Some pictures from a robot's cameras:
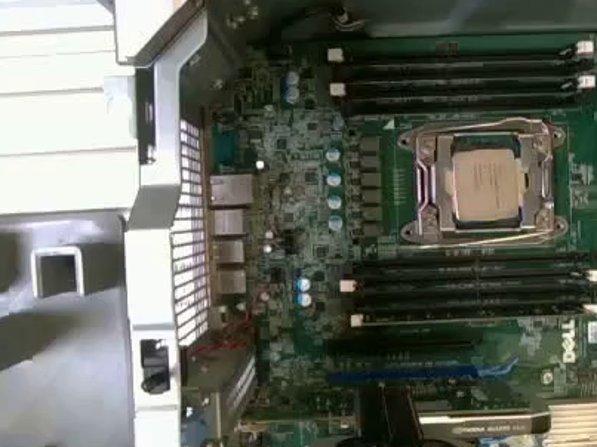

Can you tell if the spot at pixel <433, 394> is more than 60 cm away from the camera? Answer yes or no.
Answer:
no
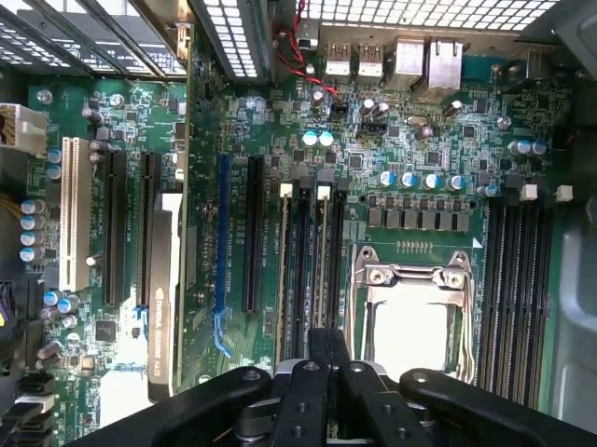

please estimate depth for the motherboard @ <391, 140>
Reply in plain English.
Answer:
It's roughly 21.7 cm from the lens.
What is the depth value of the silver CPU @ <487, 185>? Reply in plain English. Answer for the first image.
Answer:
Its depth is about 34.3 cm.
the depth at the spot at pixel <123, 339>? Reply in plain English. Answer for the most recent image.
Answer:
That's 22.0 cm.
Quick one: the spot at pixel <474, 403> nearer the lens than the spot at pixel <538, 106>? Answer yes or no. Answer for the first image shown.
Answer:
yes
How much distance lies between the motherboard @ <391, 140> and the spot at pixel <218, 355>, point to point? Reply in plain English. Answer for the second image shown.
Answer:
Approximately 16.5 cm.
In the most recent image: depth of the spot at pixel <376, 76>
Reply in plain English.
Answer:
20.1 cm from the camera.
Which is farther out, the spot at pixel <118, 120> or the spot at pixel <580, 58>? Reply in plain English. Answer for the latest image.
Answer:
That's the spot at pixel <118, 120>.
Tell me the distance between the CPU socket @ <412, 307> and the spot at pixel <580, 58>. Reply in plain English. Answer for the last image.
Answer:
Close to 14.9 cm.
